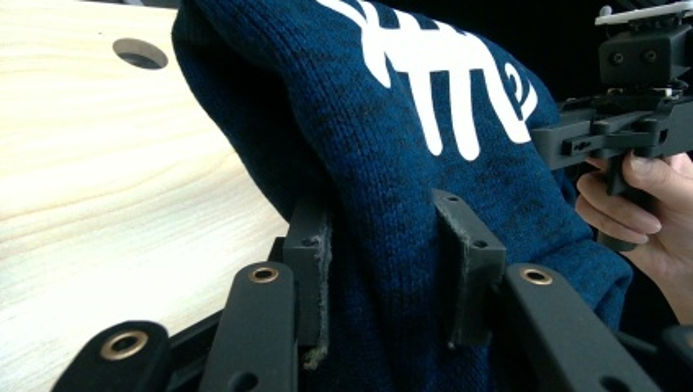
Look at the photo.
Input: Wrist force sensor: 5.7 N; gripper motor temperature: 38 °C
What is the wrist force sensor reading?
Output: 5.7 N
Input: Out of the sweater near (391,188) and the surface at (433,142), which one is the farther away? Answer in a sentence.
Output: From the camera's viewpoint, the farther of the sweater near (391,188) and the surface at (433,142) is the surface at (433,142).
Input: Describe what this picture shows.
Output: A black gripper holds dark blue knitted fabric with a white printed design beside a light wooden surface, while a hand grips another black device on the right.
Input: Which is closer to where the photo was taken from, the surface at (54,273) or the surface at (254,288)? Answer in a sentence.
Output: Between the surface at (54,273) and the surface at (254,288), the one closer to the camera is the surface at (254,288).
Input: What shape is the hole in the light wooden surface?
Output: Round, looking oval from this angle
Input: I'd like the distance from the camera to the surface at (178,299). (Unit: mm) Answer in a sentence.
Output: The camera sees the surface at (178,299) at a depth of 234mm.
